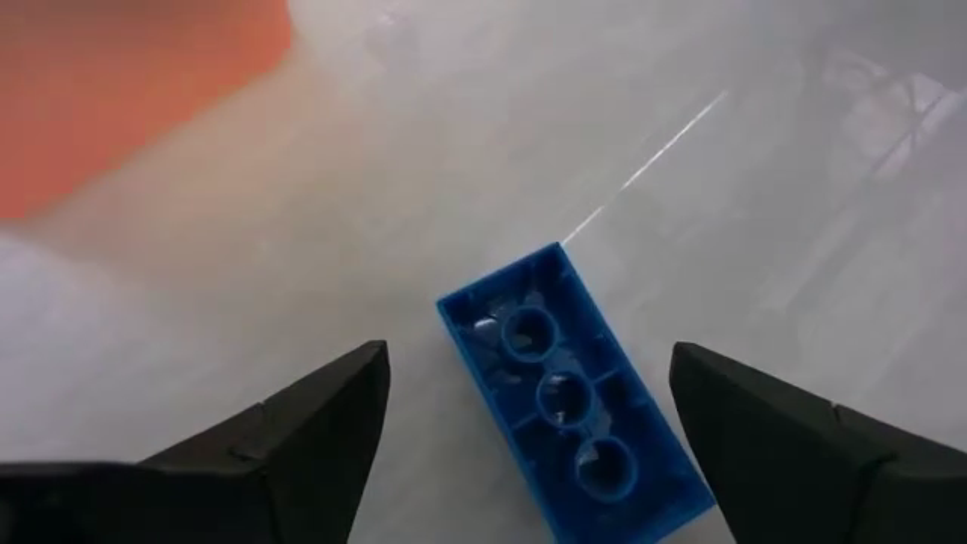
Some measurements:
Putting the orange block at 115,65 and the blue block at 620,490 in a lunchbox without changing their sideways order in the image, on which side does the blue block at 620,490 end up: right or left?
right

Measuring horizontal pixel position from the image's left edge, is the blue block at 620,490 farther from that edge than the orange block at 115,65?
yes

